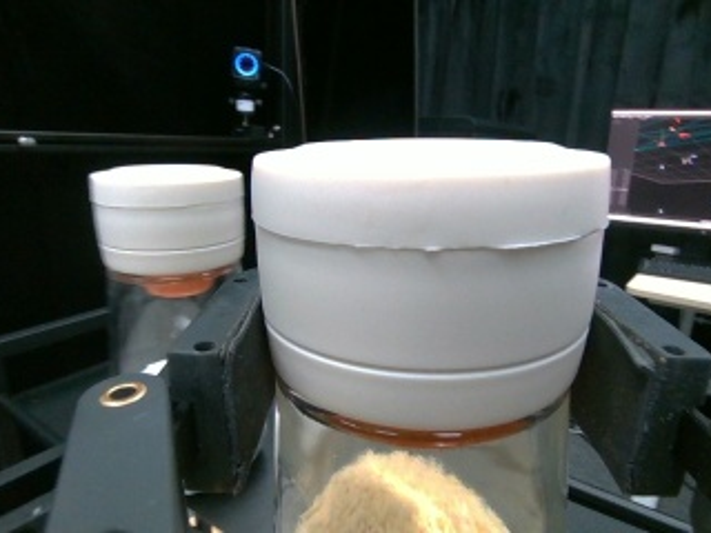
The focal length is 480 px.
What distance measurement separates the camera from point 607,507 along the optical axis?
18.3 centimetres

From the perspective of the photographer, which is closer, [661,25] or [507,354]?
[507,354]

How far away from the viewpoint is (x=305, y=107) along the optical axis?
1.33m

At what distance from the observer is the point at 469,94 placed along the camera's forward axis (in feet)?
6.49

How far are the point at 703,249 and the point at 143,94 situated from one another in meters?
1.64

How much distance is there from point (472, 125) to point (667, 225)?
0.70m

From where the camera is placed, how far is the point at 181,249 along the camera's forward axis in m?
0.17

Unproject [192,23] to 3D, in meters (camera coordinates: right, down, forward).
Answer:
(-0.364, -0.545, 1.088)

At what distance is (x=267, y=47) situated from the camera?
1.24 metres

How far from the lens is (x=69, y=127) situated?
931 mm

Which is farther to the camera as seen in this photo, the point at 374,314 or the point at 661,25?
the point at 661,25

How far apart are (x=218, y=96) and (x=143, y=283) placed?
111.3 centimetres

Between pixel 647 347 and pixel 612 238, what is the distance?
70.62 inches

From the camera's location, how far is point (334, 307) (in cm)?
6.2

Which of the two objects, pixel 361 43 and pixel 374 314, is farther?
pixel 361 43

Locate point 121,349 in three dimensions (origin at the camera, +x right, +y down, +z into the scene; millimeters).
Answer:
(-89, 32, 186)

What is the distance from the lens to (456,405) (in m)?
0.06

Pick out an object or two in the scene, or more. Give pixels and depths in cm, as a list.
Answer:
- white lid (432, 185): 5.4 cm
